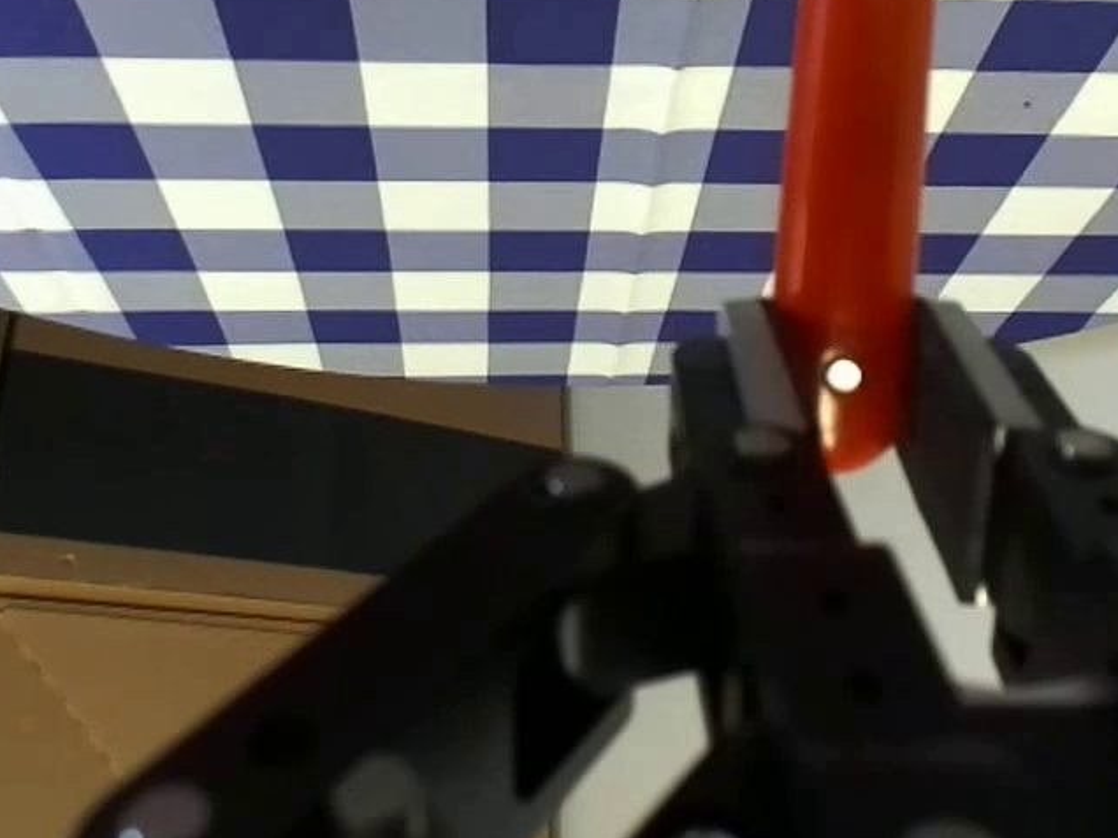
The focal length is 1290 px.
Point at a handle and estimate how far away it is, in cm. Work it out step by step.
Position in the image: (848, 252)
Endpoints: (796, 34), (931, 45)
Size in the image = √((931 - 796)² + (45 - 34)²) = 135 px
Physical size ≈ 1.5 cm
Distance = focal length · physical size / size in the image = 1290 · 1.5 / 135 = 14.3 cm
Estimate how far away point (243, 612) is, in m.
1.102
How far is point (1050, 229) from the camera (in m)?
0.585
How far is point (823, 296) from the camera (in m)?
0.153
